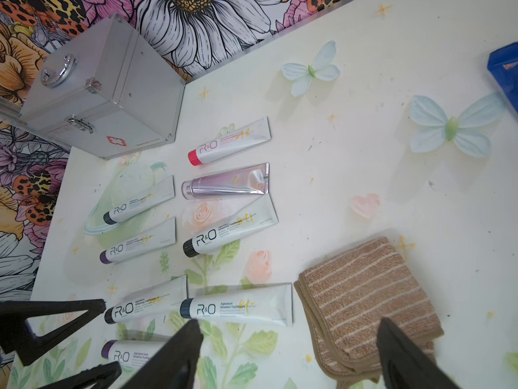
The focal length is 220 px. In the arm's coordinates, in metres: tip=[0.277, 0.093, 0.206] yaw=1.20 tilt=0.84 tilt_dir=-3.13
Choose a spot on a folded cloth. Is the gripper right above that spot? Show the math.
Folded cloth: at (363, 289)
Going straight down, the gripper lands at: (349, 292)
Gap right in the picture ≈ 0.016 m
Gap up in the picture ≈ 0.003 m
Picture right, in the arm's axes = (cos(yaw), sin(yaw)) = (cos(1.20), sin(1.20)) = (0.362, 0.932)
Picture up, in the arm's axes = (-sin(yaw), cos(yaw)) = (-0.932, 0.362)
Move = gap right × picture right + gap up × picture up = 0.016 × (0.362, 0.932) + 0.003 × (-0.932, 0.362) = (0.003, 0.016) m
Goal = tip + move = (0.277, 0.093) + (0.003, 0.016) = (0.280, 0.109) m
Length of the move = √(0.003² + 0.016²) = 0.016 m
Lined up (within 0.02 m)? 0.016 < 0.02, so yes
